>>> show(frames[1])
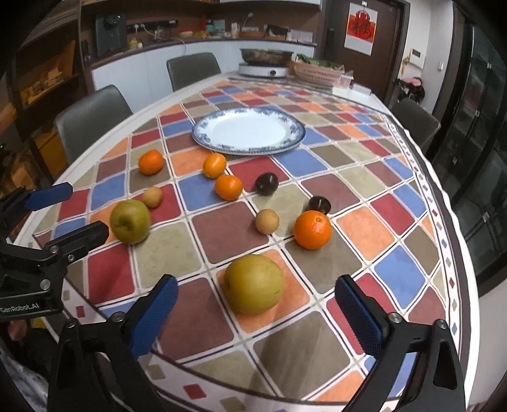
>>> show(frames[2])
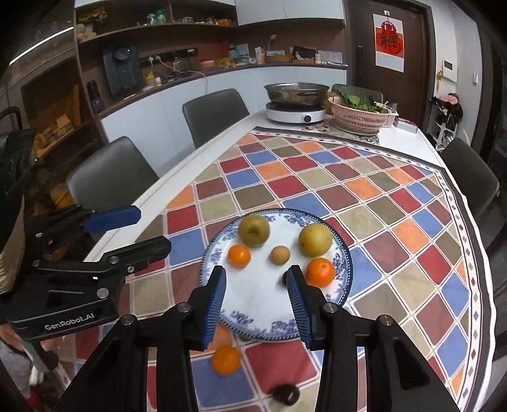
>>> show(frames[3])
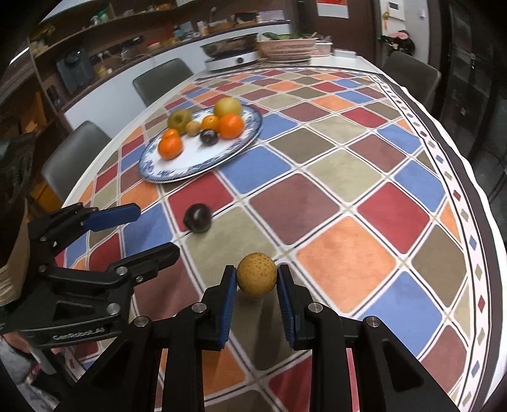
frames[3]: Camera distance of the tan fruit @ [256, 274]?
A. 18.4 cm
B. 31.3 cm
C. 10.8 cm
C
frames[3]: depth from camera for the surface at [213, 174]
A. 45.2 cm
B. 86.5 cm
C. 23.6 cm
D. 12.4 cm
C
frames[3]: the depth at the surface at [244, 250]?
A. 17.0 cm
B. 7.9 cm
A
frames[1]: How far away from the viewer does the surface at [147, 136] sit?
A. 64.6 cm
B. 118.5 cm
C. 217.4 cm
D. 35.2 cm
D
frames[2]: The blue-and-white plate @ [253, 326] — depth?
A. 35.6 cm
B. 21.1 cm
B
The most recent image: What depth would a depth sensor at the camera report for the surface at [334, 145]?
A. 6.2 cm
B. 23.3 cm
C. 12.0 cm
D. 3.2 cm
B
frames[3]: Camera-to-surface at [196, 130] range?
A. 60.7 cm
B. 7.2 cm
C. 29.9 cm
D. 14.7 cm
C
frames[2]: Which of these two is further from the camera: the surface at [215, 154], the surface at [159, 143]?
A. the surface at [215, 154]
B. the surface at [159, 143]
B
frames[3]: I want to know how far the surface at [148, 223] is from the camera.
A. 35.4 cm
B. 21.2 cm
B
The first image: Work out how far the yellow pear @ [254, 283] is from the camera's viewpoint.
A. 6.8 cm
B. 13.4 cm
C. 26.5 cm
B
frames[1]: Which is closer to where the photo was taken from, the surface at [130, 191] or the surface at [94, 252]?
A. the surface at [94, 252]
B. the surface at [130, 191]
A
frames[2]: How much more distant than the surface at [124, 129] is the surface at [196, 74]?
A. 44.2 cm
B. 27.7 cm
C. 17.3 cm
B
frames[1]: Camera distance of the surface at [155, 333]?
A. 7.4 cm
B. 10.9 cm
A
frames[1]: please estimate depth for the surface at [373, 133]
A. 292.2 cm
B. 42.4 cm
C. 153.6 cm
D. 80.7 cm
B
